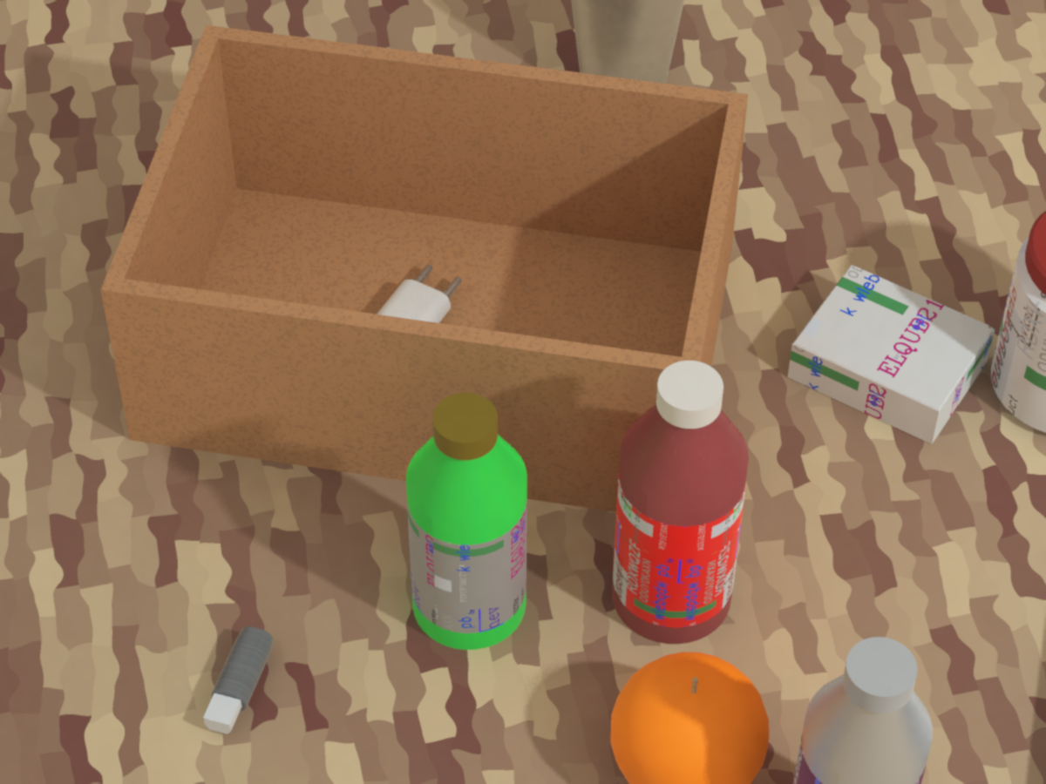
For the bottle at (867, 721) versus the point at (309, 172), the deeper object is the point at (309, 172).
Measured from the camera, the box at (891, 353) is 1.3 meters away.
The point at (227, 74) has a depth from the camera of 1.3 meters.
The direct distance between the bottle at (867, 721) and the box at (891, 353) works out to 0.3 meters.
Measured from the camera, the point at (120, 362) is 1.2 meters away.
The camera depth at the point at (438, 515) is 1.1 meters.
